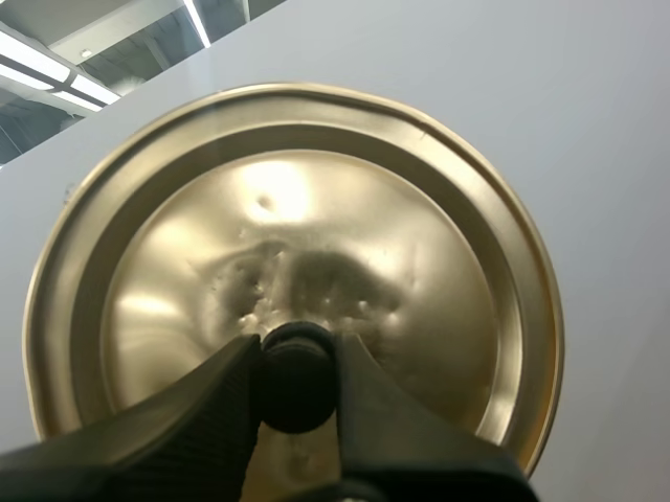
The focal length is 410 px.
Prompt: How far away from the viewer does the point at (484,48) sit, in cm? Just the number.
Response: 39.2

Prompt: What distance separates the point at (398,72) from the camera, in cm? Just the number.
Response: 39.1

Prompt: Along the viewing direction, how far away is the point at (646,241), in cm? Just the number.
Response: 41.9

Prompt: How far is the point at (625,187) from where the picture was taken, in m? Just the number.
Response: 0.408

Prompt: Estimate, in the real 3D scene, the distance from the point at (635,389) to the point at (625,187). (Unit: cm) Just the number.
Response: 22.8

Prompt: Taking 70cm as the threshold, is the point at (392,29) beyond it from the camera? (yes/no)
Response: No.

